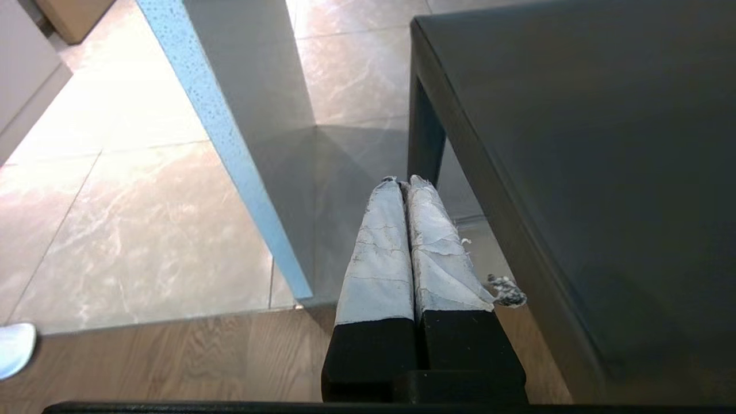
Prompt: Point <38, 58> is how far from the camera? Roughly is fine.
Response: around 1.4 m

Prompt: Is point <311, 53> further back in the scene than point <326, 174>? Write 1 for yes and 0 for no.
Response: 1

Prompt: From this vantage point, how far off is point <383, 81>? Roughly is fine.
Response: around 1.4 m

